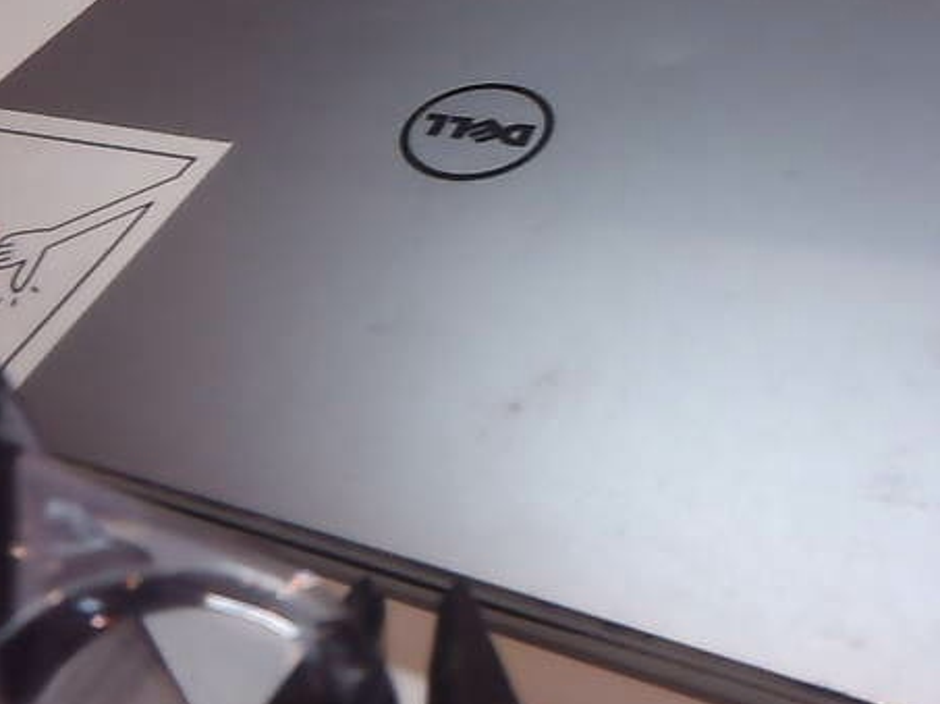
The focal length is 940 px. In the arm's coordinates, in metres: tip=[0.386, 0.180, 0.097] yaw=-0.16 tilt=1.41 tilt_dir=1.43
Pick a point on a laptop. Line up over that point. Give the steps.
Laptop: at (673, 285)
Going straight down, the gripper lands: below the image
Gap right in the image ≈ 0.036 m
Gap up in the image ≈ 0.095 m
Image right, in the arm's axes = (cos(yaw), sin(yaw)) = (cos(-0.16), sin(-0.16)) = (0.987, -0.159)
Image up, in the arm's axes = (-sin(yaw), cos(yaw)) = (0.159, 0.987)
Move = gap right · image right + gap up · image up = 0.036 · (0.987, -0.159) + 0.095 · (0.159, 0.987) = (0.051, 0.088) m
New position = tip + move = (0.386, 0.180) + (0.051, 0.088) = (0.437, 0.268) m
Length of the move = √(0.051² + 0.088²) = 0.102 m
Lined up already (within 0.02 m)? 0.102 ≥ 0.02, so no
